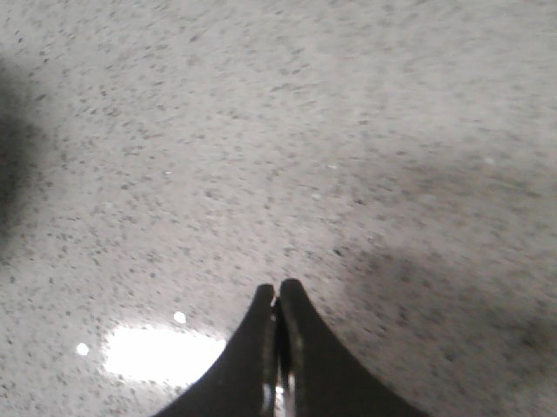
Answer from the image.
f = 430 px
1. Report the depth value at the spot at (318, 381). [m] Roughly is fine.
0.07
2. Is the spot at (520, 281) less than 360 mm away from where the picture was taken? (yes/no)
yes
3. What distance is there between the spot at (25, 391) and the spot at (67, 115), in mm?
132
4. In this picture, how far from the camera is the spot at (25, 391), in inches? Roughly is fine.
8
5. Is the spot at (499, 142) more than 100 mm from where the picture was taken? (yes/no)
yes
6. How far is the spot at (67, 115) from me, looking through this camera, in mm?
220
